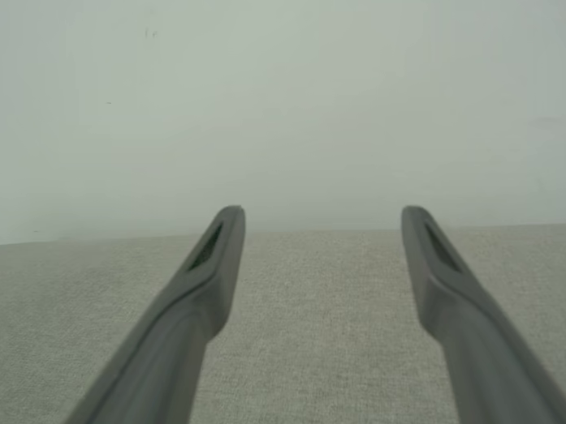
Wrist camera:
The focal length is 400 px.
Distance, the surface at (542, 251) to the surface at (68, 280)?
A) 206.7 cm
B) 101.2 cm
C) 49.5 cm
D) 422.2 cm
C

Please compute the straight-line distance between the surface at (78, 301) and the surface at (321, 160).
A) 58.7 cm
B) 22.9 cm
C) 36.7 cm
C

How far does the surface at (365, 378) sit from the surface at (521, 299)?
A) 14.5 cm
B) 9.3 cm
A

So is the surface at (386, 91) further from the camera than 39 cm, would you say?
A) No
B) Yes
B

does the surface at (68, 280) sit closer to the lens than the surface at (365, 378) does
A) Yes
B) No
B

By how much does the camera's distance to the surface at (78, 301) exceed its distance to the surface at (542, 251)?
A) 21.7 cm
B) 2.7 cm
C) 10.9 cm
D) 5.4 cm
D

